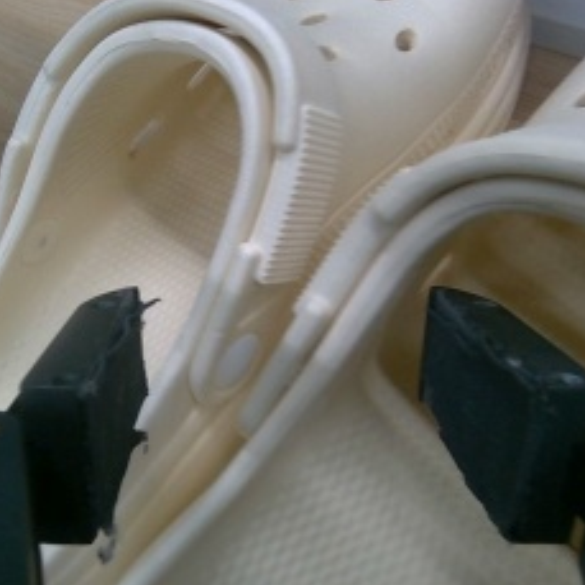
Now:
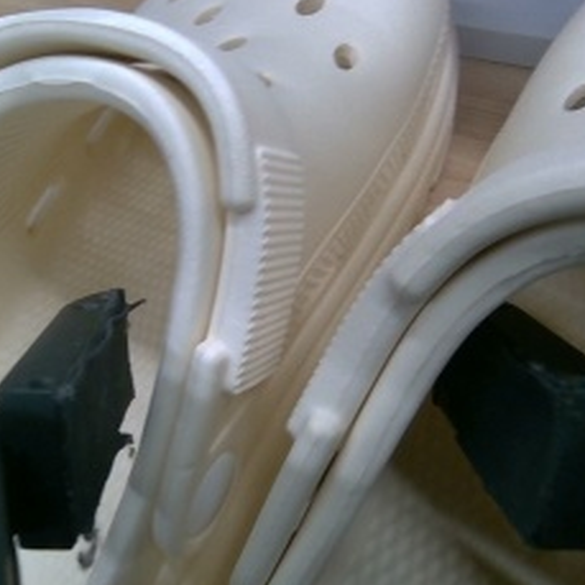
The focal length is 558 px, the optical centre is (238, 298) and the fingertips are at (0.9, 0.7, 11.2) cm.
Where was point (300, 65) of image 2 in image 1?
[364, 43]
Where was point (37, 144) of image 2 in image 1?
[146, 84]
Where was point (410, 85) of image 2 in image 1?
[462, 70]
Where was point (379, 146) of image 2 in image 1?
[420, 119]
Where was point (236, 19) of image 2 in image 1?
out of view
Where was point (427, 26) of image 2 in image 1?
[487, 21]
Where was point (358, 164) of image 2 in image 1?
[398, 132]
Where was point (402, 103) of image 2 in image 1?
[449, 84]
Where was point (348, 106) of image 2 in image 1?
[400, 81]
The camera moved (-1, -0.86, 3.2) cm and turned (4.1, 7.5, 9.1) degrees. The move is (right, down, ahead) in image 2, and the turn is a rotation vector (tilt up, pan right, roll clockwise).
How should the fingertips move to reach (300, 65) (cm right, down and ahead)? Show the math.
Match in image 1: (364, 43)
Lens distortion: small
Corrected for the turn = (364, 43) rotated by (-4.1, -7.5, -9.1) degrees = (250, 83)
Disparity in x = 250 − 300 = -50 px
Pixels from centre = 250 − 238 = 12 px
Depth = (focal length × move right − pixels from centre × move ahead) / disparity = (558 × (-1) − 12 × 3.2) / (-50) = (-558 − 38.4) / (-50) = -596.4 / (-50) = 11.9 cm
Right of the camera = (x − centre x) × depth / focal length = (300 − 238) × 11.9 / 558 = 1.3 cm
Down from the camera = (y − centre y) × depth / focal length = (65 − 298) × 11.9 / 558 = -5.0 cm
Offset = (right, down, depth) − fingertips = (1.3, -5.0, 11.9) − (0.9, 0.7, 11.2) = (0.4, -5.7, 0.7) cm
Between the fingers? no
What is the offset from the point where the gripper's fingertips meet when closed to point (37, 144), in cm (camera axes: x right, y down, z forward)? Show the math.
Match in image 1: (146, 84)
Lens distortion: small
Corrected for the turn = (146, 84) rotated by (-4.1, -7.5, -9.1) degrees = (42, 145)
Disparity in x = 42 − 37 = 5 px, too small to triangulate
Depth ≈ 13.5 cm
Right of the camera = (x − centre x) × depth / focal length = (37 − 238) × 13.5 / 558 = -4.9 cm
Down from the camera = (y − centre y) × depth / focal length = (144 − 298) × 13.5 / 558 = -3.7 cm
Offset = (right, down, depth) − fingertips = (-4.9, -3.7, 13.5) − (0.9, 0.7, 11.2) = (-5.8, -4.4, 2.3) cm
Between the fingers? no
